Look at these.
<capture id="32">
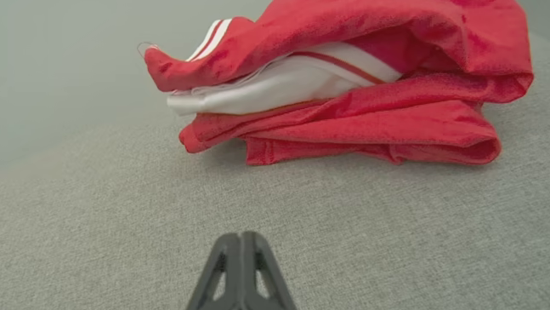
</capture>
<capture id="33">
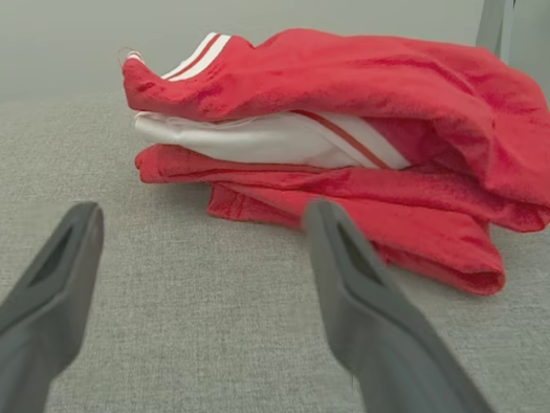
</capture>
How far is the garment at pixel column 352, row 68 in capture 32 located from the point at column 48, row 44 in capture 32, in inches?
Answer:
23.6 inches
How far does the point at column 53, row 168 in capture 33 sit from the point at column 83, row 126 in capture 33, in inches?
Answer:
2.2 inches
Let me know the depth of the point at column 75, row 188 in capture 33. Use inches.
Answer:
11.9 inches
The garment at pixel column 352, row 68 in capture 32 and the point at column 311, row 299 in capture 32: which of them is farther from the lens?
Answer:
the garment at pixel column 352, row 68 in capture 32
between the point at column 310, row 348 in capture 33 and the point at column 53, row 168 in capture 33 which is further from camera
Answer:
the point at column 53, row 168 in capture 33
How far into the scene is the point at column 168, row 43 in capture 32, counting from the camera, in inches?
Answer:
27.5 inches
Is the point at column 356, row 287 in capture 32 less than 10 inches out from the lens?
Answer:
yes
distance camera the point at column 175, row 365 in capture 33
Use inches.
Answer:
8.6 inches
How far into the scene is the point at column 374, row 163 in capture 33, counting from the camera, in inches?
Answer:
10.3 inches
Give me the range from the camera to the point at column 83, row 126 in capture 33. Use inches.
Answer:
14.4 inches
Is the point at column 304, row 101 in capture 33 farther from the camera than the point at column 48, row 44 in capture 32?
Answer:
no
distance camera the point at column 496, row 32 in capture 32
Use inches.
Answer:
9.4 inches
